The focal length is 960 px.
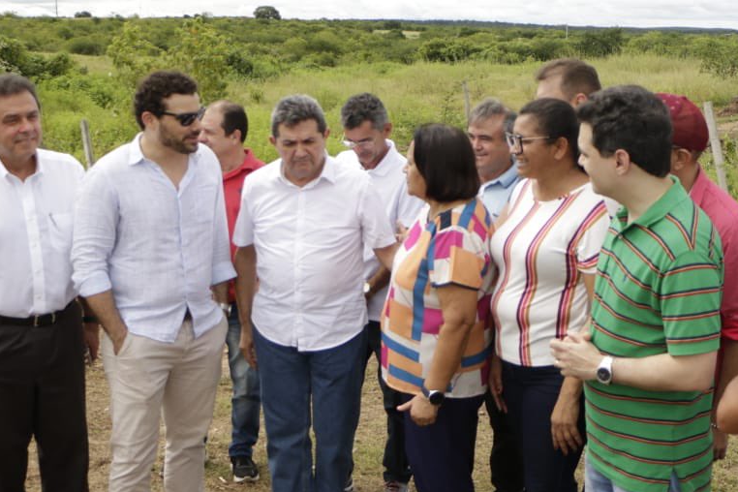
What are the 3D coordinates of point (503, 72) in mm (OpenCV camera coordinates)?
(4320, -5601, 30544)

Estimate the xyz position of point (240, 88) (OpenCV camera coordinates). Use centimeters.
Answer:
(-320, -395, 2425)

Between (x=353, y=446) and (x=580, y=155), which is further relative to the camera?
(x=353, y=446)

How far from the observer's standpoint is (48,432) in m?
3.93

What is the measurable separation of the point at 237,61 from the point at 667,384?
26.3 m

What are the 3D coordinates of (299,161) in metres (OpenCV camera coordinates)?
(-0.26, -0.33, 3.74)

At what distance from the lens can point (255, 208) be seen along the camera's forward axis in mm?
3920

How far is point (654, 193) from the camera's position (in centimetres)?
251

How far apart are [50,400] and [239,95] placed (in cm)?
1996

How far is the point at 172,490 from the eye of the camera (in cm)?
401

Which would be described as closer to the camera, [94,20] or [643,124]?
[643,124]

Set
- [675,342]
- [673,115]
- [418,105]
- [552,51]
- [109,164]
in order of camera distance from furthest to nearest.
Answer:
[552,51]
[418,105]
[109,164]
[673,115]
[675,342]

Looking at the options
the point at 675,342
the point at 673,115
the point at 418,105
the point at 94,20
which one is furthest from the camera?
the point at 94,20

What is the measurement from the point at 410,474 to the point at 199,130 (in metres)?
1.93

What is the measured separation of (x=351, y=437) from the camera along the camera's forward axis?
4.03 m

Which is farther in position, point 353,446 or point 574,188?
point 353,446

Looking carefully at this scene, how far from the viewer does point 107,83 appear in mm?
23438

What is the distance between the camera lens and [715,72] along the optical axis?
78.1 feet

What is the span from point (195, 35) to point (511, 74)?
20.6 m

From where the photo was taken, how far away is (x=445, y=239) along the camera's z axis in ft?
10.5

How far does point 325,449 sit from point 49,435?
108 cm

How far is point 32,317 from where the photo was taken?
376 cm
